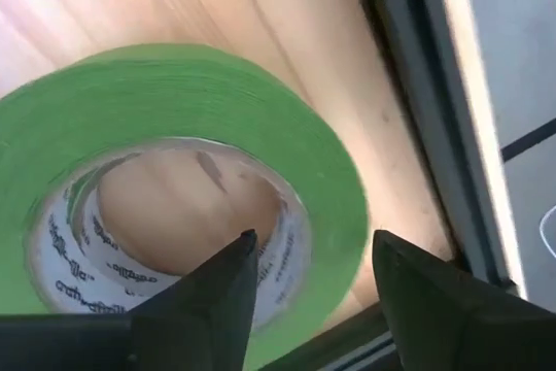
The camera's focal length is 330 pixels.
Question: To drag the black frame rail seen at 424,124 away from the green tape seen at 167,186, should I pull it rightward in the picture?
(A) yes
(B) no
Answer: A

Question: If every pixel's x is replaced by the image width minus x, which side of the black frame rail seen at 424,124 does the green tape seen at 167,186 land on, left or right?
(A) right
(B) left
Answer: A

Question: Scrolling through this picture from its upper end, which of the green tape seen at 167,186 or the black frame rail seen at 424,124 do you come across first?
(A) the green tape
(B) the black frame rail
Answer: B

